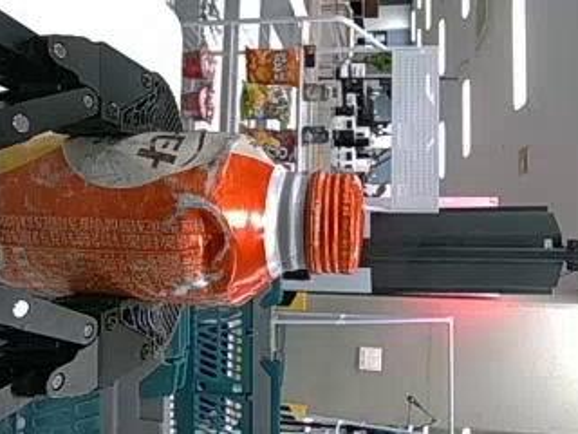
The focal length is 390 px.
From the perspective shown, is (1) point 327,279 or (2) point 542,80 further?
(2) point 542,80

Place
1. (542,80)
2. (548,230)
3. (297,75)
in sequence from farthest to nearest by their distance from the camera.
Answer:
(542,80) → (297,75) → (548,230)

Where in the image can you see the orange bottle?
(134, 225)

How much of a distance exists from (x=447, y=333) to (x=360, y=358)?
1.667ft

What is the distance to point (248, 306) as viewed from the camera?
22.82 inches

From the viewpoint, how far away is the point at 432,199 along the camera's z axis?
1573 millimetres

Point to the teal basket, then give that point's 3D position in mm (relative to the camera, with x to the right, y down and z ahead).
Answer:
(268, 380), at (-29, 239, 575)

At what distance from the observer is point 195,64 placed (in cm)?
166.5

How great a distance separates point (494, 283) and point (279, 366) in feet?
3.947

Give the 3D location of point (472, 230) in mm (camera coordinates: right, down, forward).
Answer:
(711, 53, 1457)

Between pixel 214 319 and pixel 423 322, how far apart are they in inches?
72.25

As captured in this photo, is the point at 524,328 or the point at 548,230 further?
the point at 524,328

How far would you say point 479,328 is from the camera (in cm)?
206.0

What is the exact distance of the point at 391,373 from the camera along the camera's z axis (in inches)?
85.23

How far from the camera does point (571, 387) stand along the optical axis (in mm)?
1942

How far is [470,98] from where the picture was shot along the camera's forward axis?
5775 mm

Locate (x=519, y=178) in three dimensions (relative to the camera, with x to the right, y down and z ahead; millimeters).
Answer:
(2419, -408, 3892)

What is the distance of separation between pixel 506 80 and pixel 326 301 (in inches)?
151.17

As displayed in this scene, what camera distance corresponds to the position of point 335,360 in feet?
7.353
